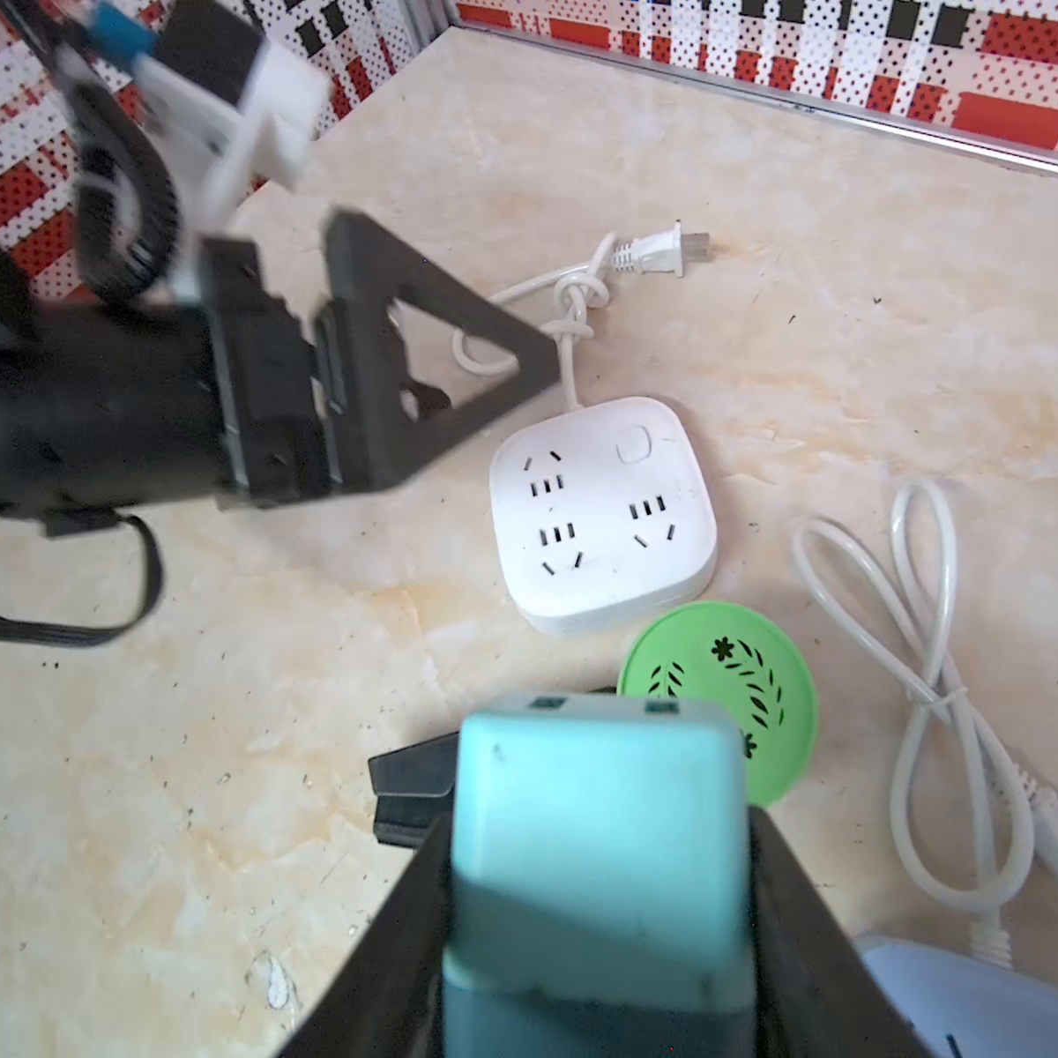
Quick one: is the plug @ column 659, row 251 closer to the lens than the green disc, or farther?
farther
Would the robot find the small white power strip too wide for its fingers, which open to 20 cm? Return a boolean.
False
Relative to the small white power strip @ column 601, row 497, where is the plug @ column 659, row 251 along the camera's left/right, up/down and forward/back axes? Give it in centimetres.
right: 3.8, up: 14.3, forward: 9.1
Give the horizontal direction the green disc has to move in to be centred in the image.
left
